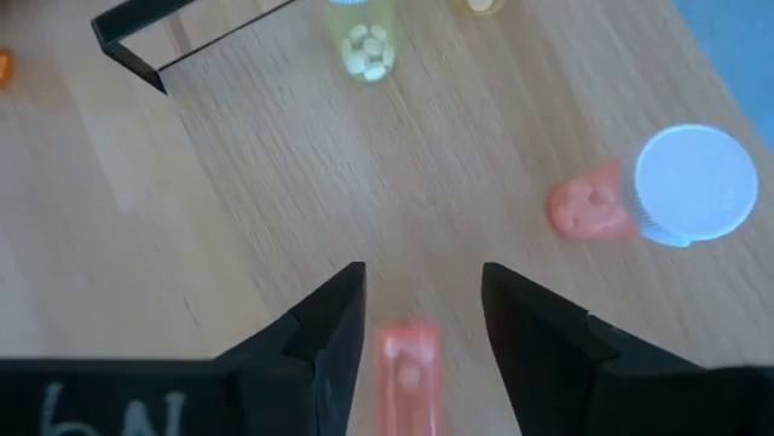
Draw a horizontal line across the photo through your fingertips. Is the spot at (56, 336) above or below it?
Below.
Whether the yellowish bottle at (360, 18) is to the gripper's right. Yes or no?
No.
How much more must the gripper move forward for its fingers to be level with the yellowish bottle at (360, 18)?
3.0 in.
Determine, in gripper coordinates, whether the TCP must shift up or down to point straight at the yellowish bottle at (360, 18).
Up.
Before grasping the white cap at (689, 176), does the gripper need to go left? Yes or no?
No.
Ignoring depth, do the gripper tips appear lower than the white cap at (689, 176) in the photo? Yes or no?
Yes.
